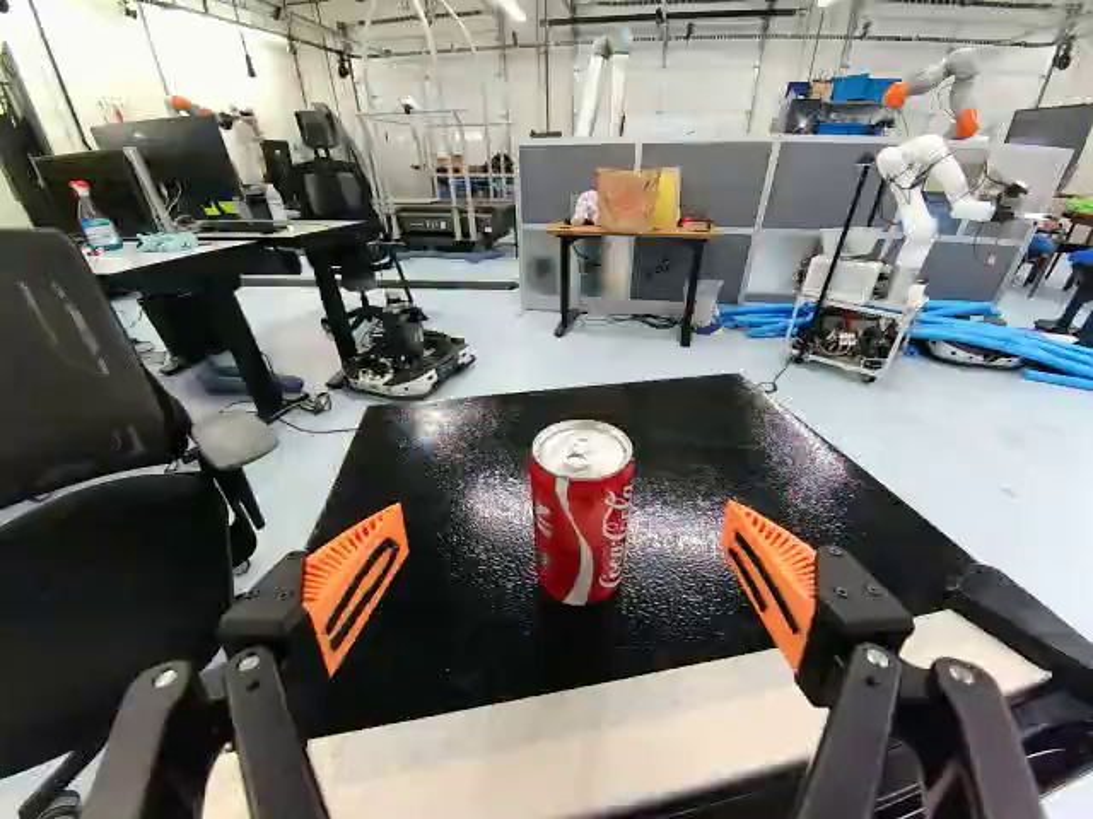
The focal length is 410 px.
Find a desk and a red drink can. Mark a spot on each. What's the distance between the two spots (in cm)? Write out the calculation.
Desk: at (224, 255), depth ≈ 147.2 cm
Red drink can: at (584, 522), depth ≈ 21.1 cm
Difference in the image plane ≈ 141.8 cm
Depth difference = 147.2 − 21.1 = 126.1 cm
Total distance = √(difference in the image plane² + depth difference²) = √(141.8² + 126.1²) = 189.8 cm
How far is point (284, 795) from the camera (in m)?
0.078
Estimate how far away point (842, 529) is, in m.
0.305
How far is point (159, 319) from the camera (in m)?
2.365
